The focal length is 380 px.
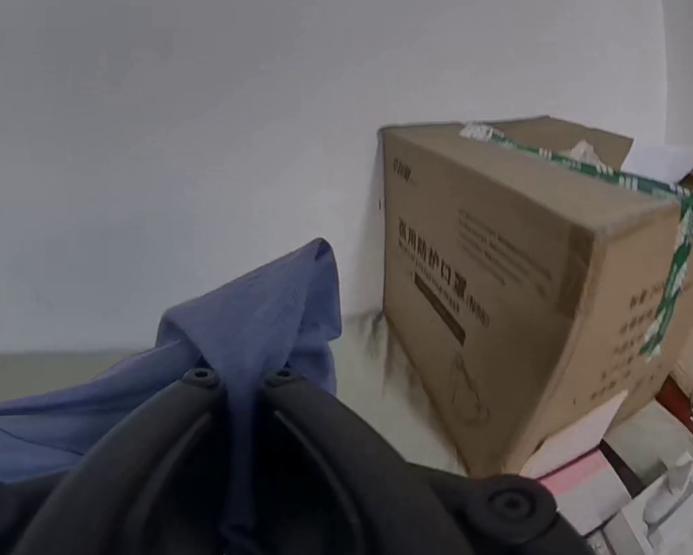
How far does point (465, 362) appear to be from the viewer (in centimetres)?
67.0

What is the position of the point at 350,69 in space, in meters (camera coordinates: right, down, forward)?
(0.029, -0.451, 0.755)

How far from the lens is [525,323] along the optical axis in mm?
494

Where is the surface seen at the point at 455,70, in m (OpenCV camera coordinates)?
(0.293, -0.478, 0.820)

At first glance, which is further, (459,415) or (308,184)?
(308,184)

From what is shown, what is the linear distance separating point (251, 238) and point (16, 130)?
630 mm

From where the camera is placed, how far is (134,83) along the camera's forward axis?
622 mm

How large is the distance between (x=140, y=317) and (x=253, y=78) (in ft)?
2.20

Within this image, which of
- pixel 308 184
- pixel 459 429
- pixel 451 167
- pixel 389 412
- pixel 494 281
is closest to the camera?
pixel 494 281

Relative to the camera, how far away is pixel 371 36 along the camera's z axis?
730 millimetres

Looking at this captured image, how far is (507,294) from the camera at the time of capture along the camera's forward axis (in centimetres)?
52.7

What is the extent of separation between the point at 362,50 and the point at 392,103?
0.14 metres

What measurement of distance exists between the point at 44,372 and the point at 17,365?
11.4 centimetres

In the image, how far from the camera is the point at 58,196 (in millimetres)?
676

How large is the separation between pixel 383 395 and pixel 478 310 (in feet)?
1.06

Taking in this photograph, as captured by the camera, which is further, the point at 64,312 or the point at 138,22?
the point at 64,312

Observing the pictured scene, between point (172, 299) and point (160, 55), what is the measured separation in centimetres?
59.7

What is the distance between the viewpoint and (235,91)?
2.307 ft

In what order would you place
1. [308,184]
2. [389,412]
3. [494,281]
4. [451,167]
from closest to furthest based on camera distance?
[494,281] < [451,167] < [389,412] < [308,184]

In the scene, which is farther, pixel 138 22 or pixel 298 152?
pixel 298 152

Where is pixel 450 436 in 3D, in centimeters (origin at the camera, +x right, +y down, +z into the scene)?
(22.1, 32.1, 72.8)

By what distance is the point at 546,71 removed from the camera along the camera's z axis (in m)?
0.89

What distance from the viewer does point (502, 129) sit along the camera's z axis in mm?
848
